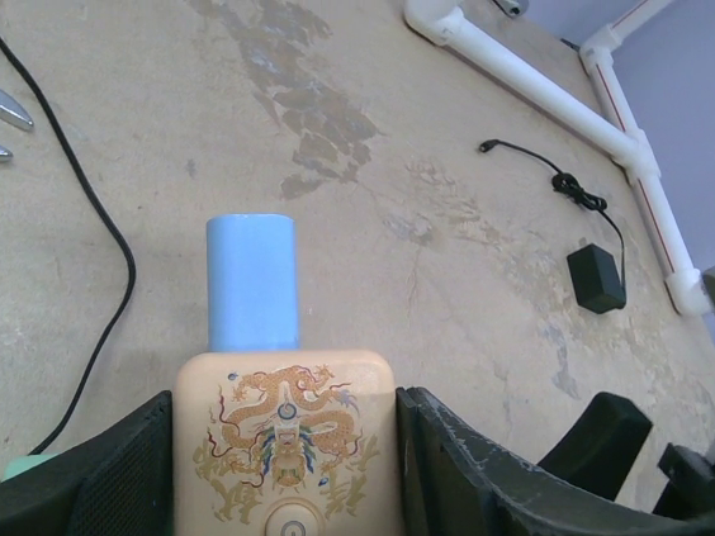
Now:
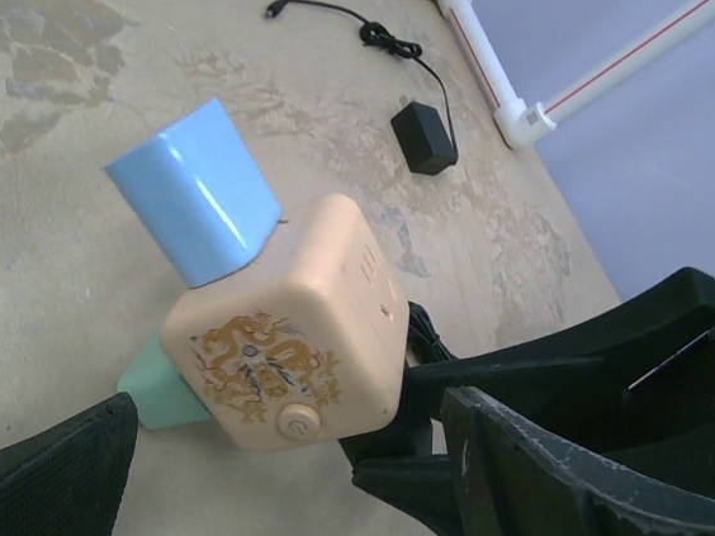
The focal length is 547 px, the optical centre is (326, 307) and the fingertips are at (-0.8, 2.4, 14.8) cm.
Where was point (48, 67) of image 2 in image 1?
[321, 149]
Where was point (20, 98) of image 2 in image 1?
[300, 165]
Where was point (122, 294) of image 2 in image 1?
[334, 319]
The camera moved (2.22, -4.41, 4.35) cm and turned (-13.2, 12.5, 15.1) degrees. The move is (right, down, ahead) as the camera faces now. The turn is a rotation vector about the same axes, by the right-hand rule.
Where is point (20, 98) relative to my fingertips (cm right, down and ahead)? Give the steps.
Match in image 1: (300, 165)
Lens distortion: small
Without the rotation = (300, 165) rotated by (13.2, -12.5, -15.1) degrees = (109, 41)
Parallax in x = 109 - 20 = 89 px
Pixels from centre = 109 - 326 = -217 px
Depth = (focal length * move right - pixels from centre * move ahead) / parallax = (547 * 2.22 - (-217) * 4.35) / 89 = (1214.34 - (-943.95)) / 89 = 2158.29 / 89 = 24.3 cm
Right of the camera: about -13.8 cm
Down from the camera: about -9.4 cm
Offset = (right, down, depth) - fingertips = (-13.8, -9.4, 24.3) - (-0.8, 2.4, 14.8) = (-13.0, -11.8, 9.5) cm
If I closed now, would that point be between the fingertips? no
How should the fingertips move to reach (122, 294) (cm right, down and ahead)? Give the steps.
Match in image 1: (334, 319)
Lens distortion: small
Without the rotation = (334, 319) rotated by (13.2, -12.5, -15.1) degrees = (199, 205)
Parallax in y = 205 - 294 = -89 px
Pixels from centre = 205 - 307 = -102 px
Depth = (focal length * move down - pixels from centre * move ahead) / parallax = (547 * (-4.41) - (-102) * 4.35) / (-89) = (-2412.27 - (-443.7)) / (-89) = -1968.57 / (-89) = 22.1 cm
Right of the camera = (x - centre x) * depth / focal length = (122 - 326) * 22.1 / 547 = -8.2 cm
Down from the camera = (y - centre y) * depth / focal length = (294 - 307) * 22.1 / 547 = -0.5 cm
Offset = (right, down, depth) - fingertips = (-8.2, -0.5, 22.1) - (-0.8, 2.4, 14.8) = (-7.4, -2.9, 7.3) cm
If I closed now, would that point be between the fingertips? no
